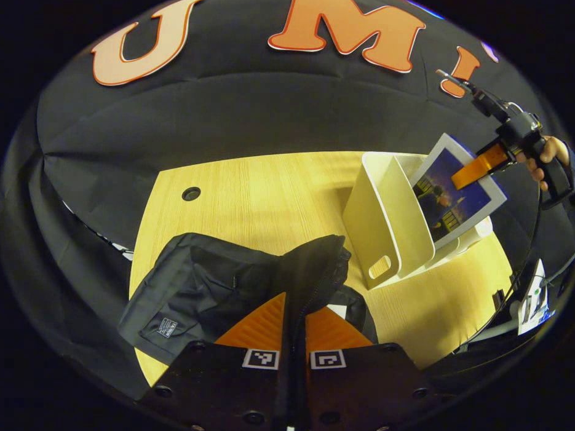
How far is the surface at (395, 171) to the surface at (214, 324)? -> roughly 18.5 in
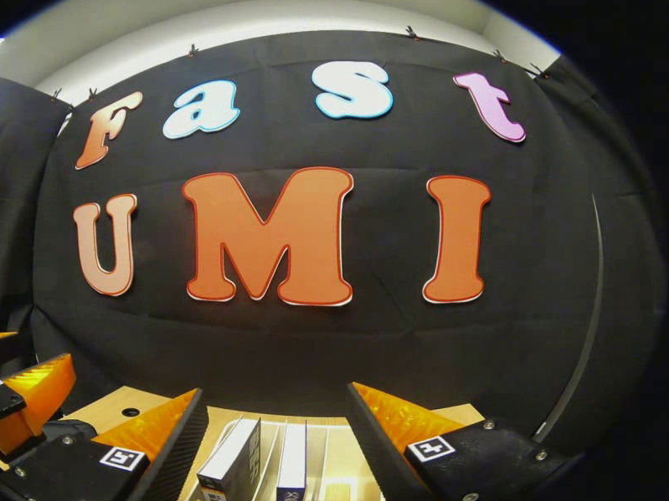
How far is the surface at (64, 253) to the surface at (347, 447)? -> roughly 39.2 in
